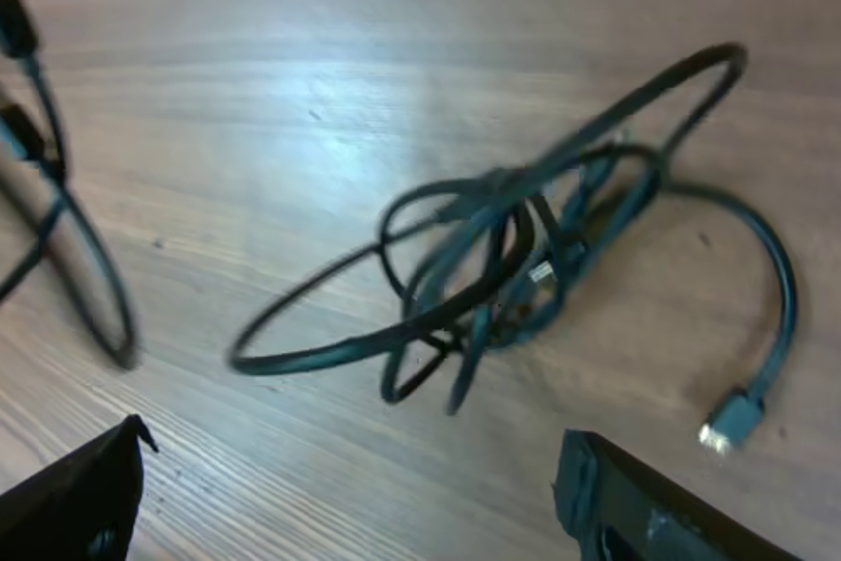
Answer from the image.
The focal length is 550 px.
What would a ruler say the plug @ x=737, y=416 is, lengthwise? The estimate for the length of the plug @ x=737, y=416 is 1 in.
Let me know the depth of the plug @ x=737, y=416. The distance from the camera to the plug @ x=737, y=416 is 9 in.
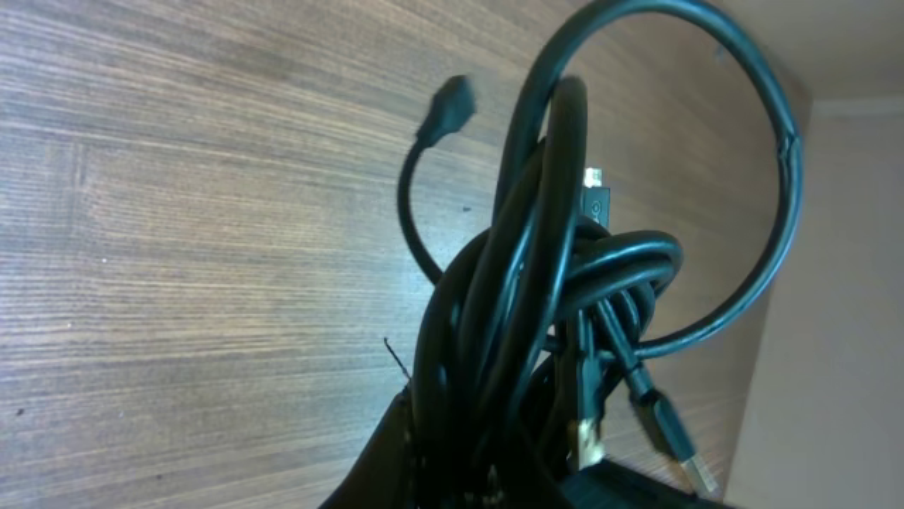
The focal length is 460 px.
Let me know the depth of the small plug @ x=449, y=112. The distance from the camera to the small plug @ x=449, y=112 is 12 in.
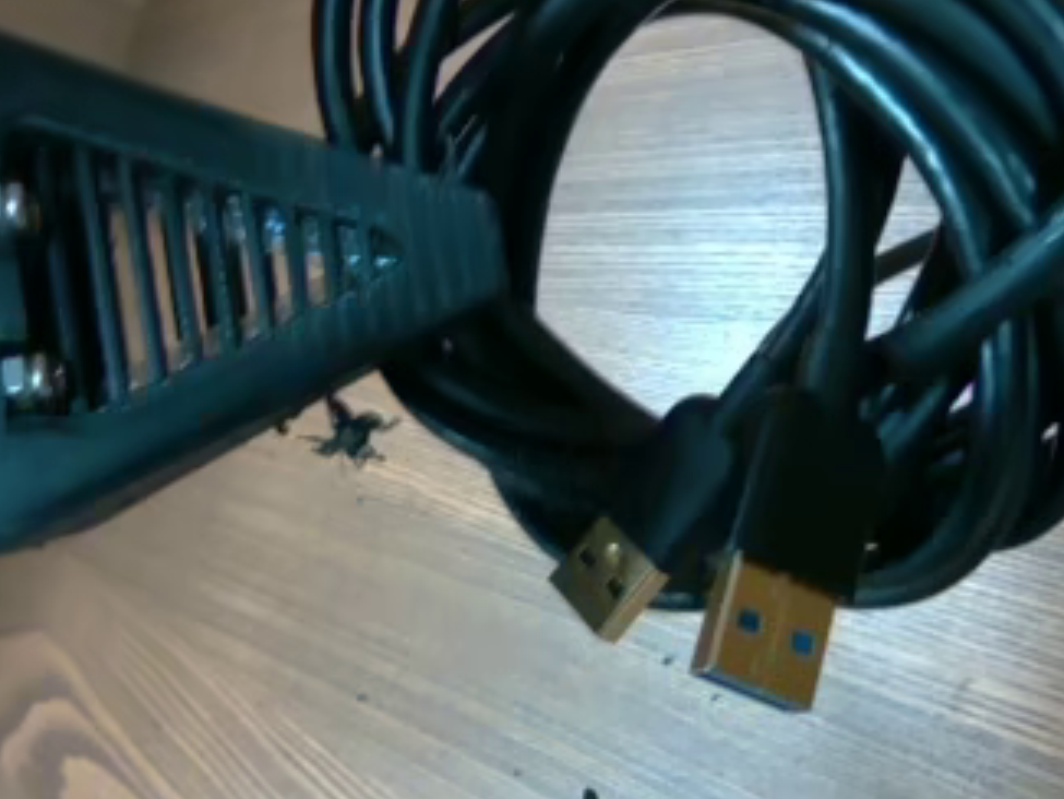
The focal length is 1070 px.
Let me know the depth of the plug @ x=810, y=479. The distance from the camera to the plug @ x=810, y=479 is 5 in.
